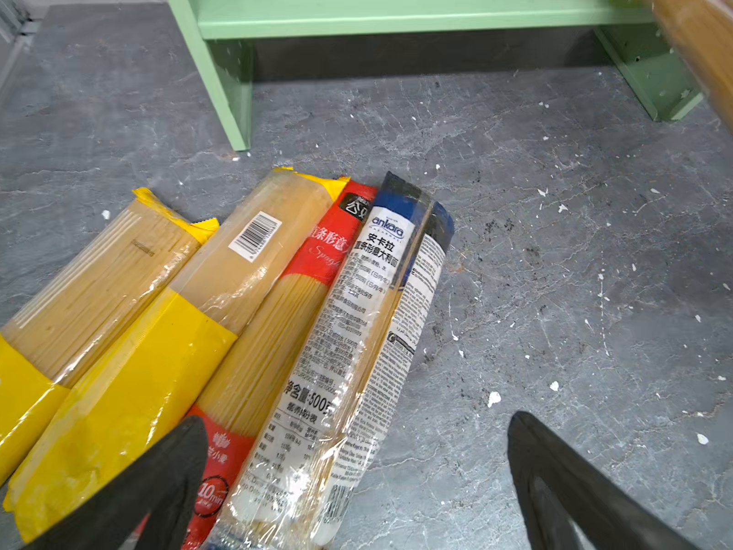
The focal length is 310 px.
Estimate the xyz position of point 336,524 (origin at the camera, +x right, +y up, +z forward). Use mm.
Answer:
(-19, -143, 196)

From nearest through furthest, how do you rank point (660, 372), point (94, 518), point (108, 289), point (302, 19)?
point (94, 518)
point (302, 19)
point (108, 289)
point (660, 372)

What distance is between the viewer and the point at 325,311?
21.9cm

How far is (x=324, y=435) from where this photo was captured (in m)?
0.20

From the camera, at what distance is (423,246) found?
0.828 feet

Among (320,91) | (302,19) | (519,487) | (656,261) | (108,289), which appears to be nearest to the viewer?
(519,487)

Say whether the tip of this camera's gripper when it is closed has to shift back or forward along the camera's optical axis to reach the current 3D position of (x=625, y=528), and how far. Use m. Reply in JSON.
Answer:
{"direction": "back", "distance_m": 0.042}

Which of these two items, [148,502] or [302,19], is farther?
[302,19]

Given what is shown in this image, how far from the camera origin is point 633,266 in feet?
0.98

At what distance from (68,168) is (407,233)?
349 millimetres

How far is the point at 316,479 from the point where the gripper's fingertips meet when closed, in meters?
0.12

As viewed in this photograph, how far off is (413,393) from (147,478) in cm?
19.8

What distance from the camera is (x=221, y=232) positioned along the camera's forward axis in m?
0.25

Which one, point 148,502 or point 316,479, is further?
point 316,479

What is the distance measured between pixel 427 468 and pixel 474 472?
0.113ft

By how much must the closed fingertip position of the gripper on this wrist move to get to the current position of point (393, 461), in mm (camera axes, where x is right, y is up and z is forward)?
(22, -79, 133)

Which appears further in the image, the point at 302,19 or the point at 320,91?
the point at 320,91

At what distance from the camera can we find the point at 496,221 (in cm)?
30.9

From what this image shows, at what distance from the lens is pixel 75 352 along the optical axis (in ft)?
0.71

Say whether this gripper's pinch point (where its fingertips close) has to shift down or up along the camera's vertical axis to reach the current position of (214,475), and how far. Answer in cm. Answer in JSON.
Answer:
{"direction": "down", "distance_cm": 6.8}

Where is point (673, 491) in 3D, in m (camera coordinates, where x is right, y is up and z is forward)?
(0.220, -0.145, 0.234)

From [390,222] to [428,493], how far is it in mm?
186

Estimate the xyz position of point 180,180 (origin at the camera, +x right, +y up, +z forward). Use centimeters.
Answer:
(-18.9, 9.0, 30.3)

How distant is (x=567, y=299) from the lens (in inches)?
11.16

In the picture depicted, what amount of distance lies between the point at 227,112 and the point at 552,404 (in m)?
0.35

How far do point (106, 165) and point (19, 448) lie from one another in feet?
0.78

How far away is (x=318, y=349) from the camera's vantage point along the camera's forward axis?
20.9cm
